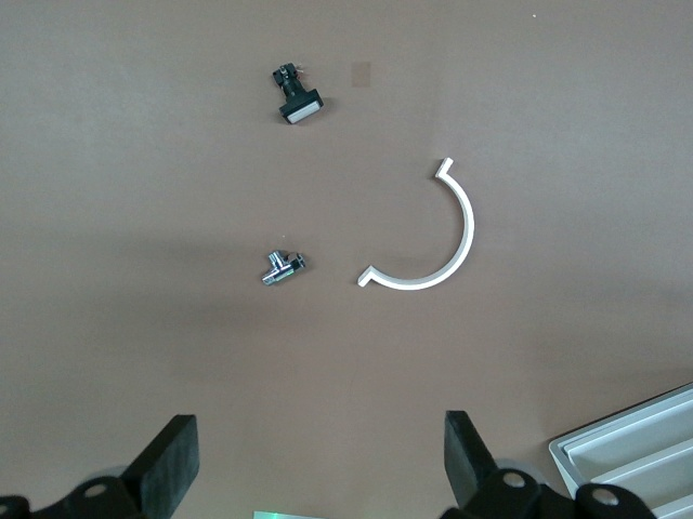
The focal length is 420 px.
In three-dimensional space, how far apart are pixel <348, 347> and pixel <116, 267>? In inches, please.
roughly 13.2 in
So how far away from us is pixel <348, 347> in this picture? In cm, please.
roughly 58.2 cm
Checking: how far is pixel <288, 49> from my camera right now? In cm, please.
roughly 50.8 cm
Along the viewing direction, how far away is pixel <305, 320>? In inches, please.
roughly 22.7 in
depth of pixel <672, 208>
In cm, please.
roughly 53.1 cm
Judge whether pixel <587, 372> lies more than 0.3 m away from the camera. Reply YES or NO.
YES
